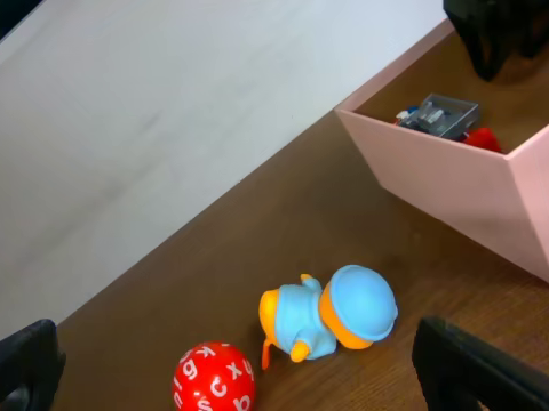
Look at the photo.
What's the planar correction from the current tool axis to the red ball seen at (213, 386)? Go 1.9 cm to the left and 15.7 cm down.
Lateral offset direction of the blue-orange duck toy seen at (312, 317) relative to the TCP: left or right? Right, judging by the image.
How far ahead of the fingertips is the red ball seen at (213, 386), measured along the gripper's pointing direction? 10.8 cm from the fingertips.
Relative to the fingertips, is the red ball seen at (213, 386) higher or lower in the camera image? The red ball seen at (213, 386) is lower in the camera image.
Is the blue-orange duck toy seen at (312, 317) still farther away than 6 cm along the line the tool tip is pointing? yep
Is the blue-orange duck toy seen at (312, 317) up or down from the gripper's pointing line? It's down in the gripper's frame.
